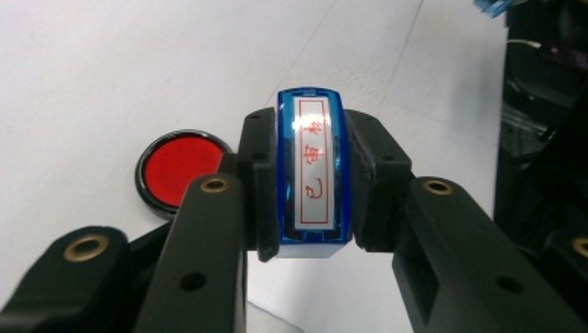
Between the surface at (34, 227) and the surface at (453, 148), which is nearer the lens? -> the surface at (34, 227)
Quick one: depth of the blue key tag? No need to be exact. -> not in view
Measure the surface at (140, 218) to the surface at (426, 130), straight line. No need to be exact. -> ~24cm
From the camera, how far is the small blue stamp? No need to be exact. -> ~10cm
